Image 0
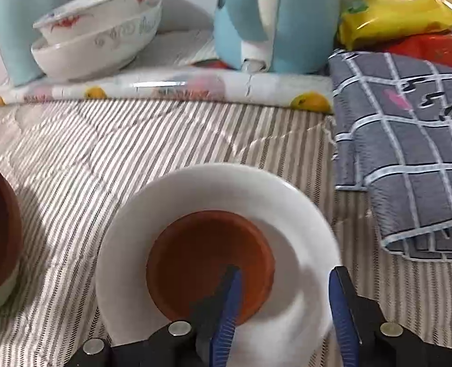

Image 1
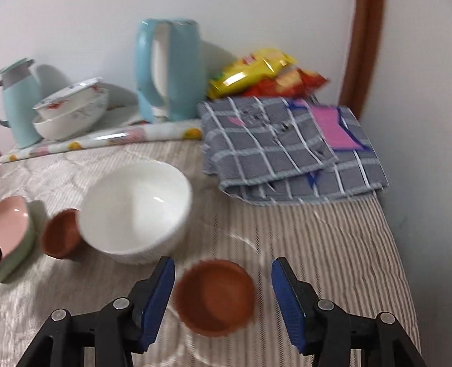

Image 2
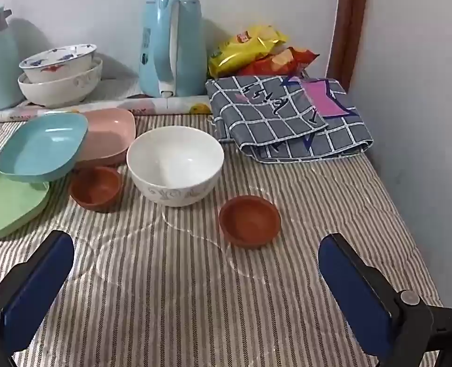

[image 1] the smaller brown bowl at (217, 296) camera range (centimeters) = 19
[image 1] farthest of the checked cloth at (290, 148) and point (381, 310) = checked cloth at (290, 148)
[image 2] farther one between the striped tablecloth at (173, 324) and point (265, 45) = point (265, 45)
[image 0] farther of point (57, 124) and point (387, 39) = point (57, 124)
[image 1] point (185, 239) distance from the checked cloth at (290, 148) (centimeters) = 19
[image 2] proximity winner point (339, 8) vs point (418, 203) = point (418, 203)
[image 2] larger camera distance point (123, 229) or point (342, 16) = point (342, 16)
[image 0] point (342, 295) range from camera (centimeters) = 9
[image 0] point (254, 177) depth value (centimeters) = 16
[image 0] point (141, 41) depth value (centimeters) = 33
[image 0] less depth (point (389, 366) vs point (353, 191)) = point (389, 366)
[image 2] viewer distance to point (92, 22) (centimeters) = 54
